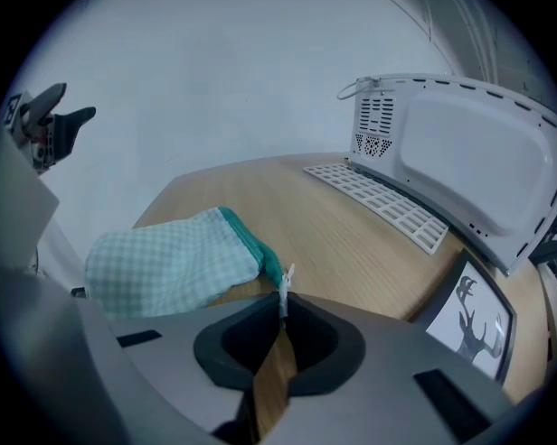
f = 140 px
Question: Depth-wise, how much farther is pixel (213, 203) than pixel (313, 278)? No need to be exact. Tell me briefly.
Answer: Approximately 135 mm.

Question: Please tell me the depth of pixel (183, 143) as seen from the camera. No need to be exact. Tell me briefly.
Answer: Estimated at 518 mm.

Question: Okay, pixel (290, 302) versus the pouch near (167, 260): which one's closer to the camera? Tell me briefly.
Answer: Pixel (290, 302), it seems.

